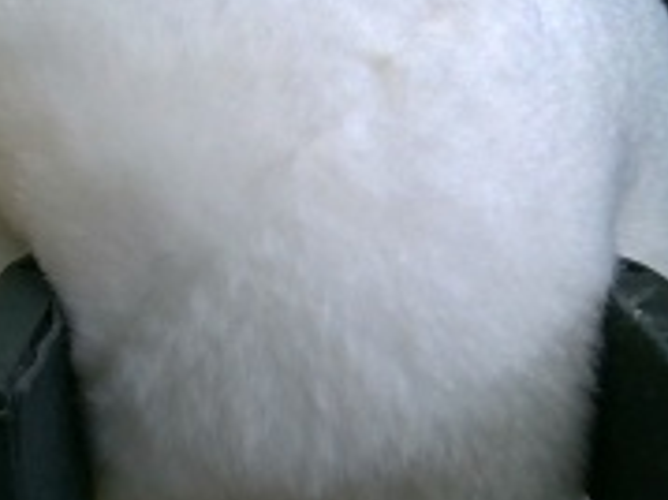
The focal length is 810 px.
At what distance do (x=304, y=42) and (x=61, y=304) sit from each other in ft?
0.123

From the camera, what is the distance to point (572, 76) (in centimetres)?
8.7

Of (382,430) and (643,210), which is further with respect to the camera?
(643,210)

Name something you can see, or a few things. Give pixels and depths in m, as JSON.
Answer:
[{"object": "panda", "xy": [289, 218], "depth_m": 0.078}]

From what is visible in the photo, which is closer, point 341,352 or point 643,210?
point 341,352

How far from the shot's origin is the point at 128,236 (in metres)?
0.080

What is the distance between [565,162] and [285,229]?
0.030 m

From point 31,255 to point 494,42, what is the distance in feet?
0.183

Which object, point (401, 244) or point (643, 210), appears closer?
point (401, 244)

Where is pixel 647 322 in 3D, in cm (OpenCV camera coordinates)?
(3.1, 0.7, 8.4)

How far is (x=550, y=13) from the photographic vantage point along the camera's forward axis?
87mm

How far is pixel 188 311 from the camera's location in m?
0.080

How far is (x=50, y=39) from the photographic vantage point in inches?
3.18

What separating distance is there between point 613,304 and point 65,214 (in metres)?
0.058

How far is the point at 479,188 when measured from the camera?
81 mm

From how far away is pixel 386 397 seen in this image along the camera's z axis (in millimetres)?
78

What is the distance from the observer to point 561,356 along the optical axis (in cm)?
8.6

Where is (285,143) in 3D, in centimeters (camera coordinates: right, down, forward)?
(-0.5, -1.0, 7.9)
